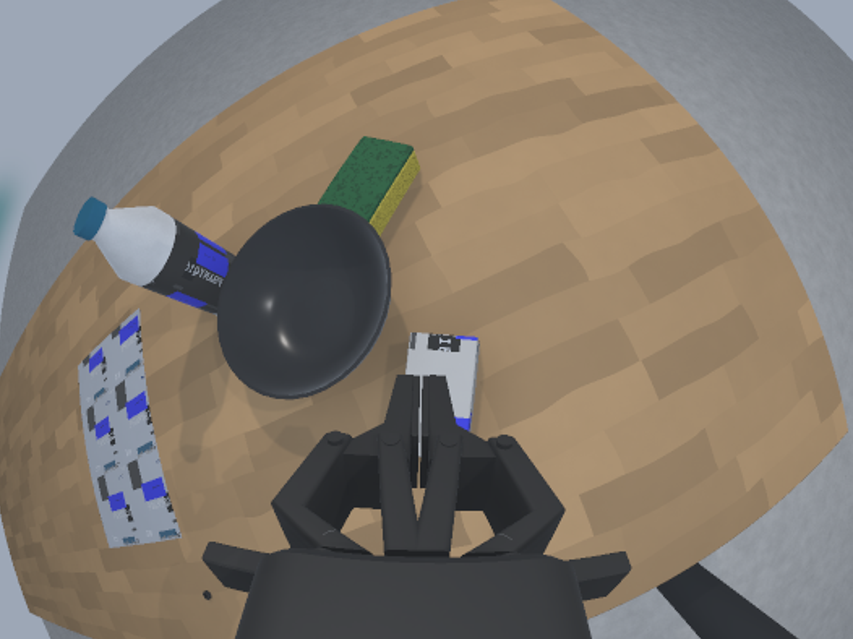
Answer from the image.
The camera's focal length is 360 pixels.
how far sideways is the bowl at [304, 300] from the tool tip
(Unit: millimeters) Left: 106 mm
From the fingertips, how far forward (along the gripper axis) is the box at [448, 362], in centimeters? 11 cm
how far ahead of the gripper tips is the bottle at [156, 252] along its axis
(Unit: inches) 4 in
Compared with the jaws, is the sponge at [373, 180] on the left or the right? Left
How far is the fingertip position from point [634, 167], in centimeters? 31 cm
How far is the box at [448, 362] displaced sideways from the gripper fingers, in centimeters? Right: 2 cm
